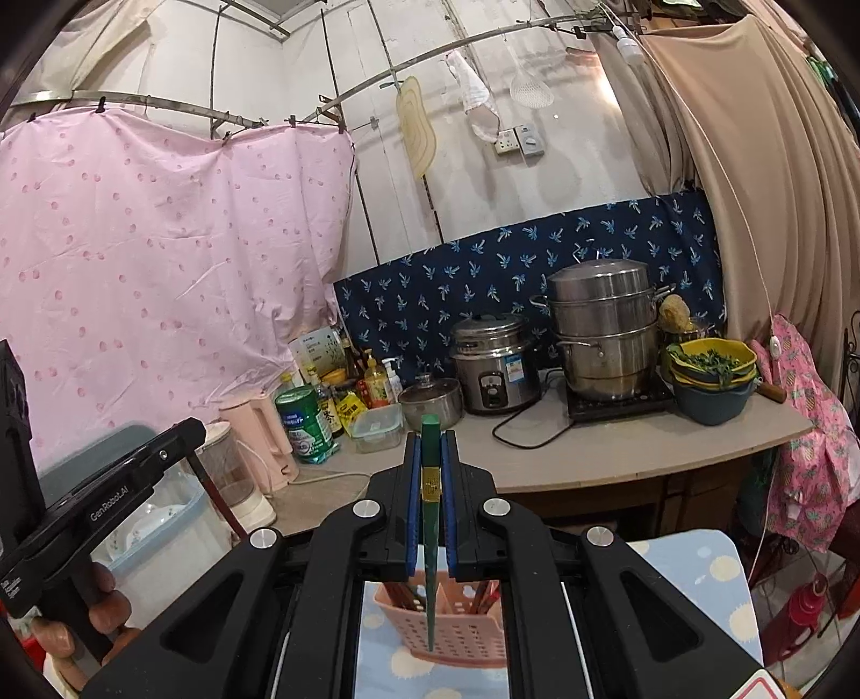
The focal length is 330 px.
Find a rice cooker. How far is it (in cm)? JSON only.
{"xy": [494, 348], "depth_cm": 89.6}
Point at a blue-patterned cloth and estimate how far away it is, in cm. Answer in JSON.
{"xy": [401, 307], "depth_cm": 126.2}
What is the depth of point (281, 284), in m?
1.056
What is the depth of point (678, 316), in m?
0.714
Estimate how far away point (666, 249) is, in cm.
84.7
